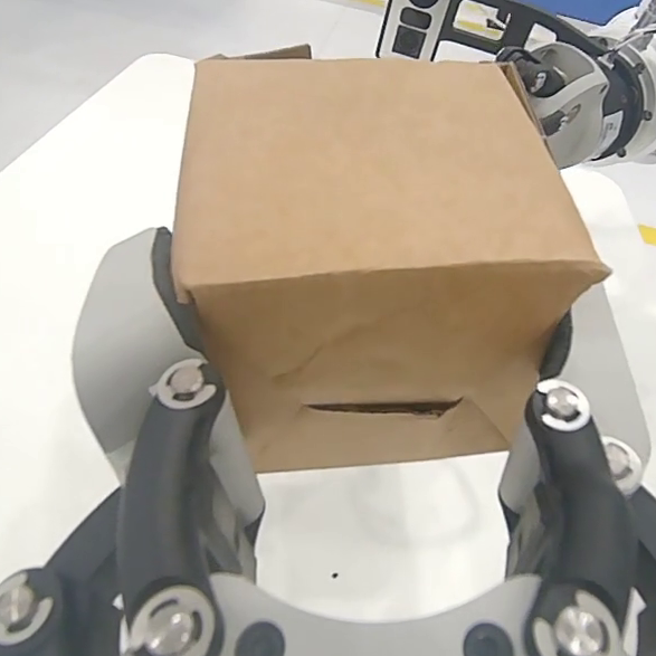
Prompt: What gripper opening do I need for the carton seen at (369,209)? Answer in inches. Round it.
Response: 3 in

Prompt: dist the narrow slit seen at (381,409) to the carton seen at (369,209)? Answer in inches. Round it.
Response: About 2 in.

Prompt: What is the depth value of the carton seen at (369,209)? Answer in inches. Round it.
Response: Approximately 4 in.

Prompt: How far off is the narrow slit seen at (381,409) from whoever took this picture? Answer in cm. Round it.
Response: That's 12 cm.

